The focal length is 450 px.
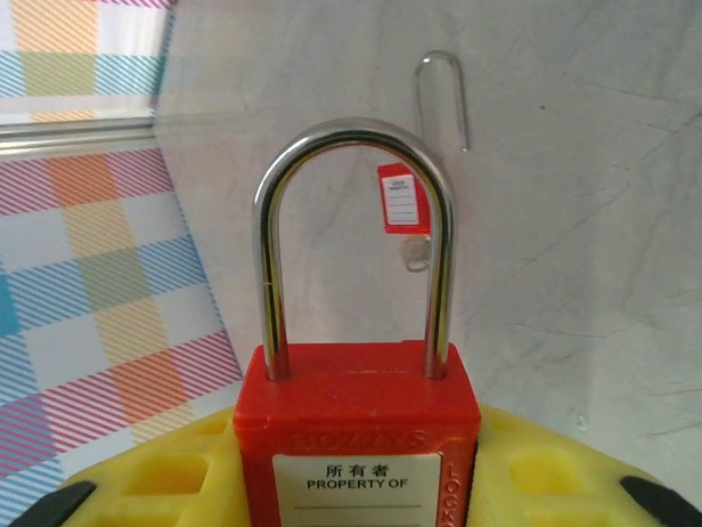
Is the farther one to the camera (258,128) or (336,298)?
(258,128)

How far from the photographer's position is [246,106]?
0.46 m

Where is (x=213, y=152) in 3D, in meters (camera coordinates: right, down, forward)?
(-0.171, -0.139, 0.556)

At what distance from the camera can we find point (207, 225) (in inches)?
24.98

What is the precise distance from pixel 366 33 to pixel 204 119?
32.2 cm

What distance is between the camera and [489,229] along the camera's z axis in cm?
25.7

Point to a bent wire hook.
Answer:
(460, 79)

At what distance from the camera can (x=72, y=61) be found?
597mm

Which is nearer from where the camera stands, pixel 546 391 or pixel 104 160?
pixel 546 391

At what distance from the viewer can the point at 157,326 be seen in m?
0.69

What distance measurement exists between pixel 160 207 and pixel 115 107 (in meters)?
0.17

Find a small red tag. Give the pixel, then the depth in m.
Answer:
(400,200), 0.279 m

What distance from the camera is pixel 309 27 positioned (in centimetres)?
34.4

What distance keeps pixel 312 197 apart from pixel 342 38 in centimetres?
13.3

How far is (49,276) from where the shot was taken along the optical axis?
0.64 metres

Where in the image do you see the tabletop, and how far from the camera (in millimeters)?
(580,273), 220 millimeters

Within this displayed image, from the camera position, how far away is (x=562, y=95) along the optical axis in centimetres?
20.6

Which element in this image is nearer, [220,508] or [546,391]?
[220,508]

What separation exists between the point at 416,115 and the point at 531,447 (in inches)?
9.48

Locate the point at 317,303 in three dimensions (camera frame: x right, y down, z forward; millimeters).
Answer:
(-33, 39, 436)
